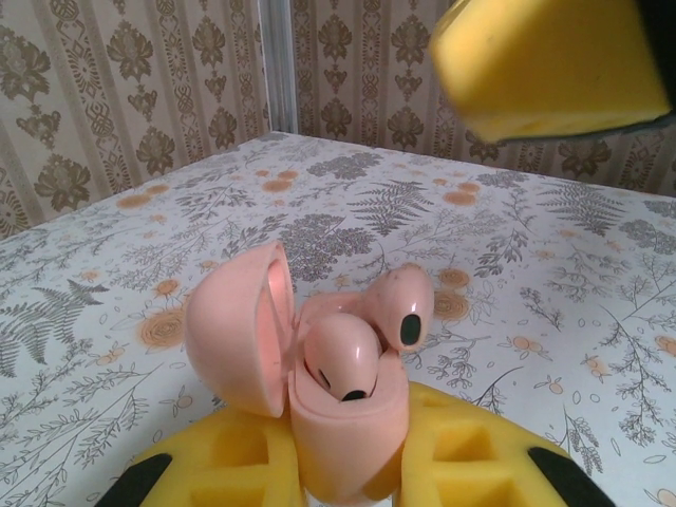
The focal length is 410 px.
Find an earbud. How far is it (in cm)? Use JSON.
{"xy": [341, 343], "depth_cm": 6.5}
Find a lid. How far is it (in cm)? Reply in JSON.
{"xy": [240, 308], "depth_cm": 6.2}
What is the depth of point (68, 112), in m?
0.50
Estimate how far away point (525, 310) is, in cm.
33.2
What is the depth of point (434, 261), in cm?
39.5
